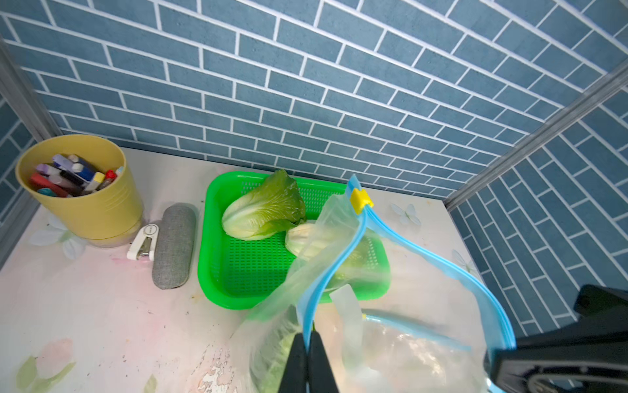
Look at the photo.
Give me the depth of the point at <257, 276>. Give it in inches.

18.3 inches

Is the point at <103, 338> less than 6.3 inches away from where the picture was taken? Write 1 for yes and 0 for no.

0

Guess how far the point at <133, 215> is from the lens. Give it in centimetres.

38.7 centimetres

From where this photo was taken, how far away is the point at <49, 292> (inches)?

13.8 inches

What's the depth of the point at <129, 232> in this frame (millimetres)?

400 millimetres

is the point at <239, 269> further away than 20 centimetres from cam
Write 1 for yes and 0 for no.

1

